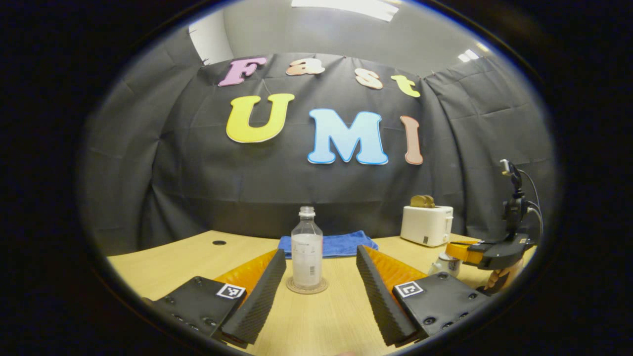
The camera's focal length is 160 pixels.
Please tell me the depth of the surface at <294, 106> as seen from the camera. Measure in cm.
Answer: 71.3 centimetres
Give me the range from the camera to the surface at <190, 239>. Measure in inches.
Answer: 18.2 inches
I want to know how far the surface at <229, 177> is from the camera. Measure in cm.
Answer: 63.4 centimetres
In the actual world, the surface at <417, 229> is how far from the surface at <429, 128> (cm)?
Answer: 74.1 centimetres
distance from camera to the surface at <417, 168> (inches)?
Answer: 28.6 inches
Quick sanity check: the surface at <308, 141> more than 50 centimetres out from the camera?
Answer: Yes
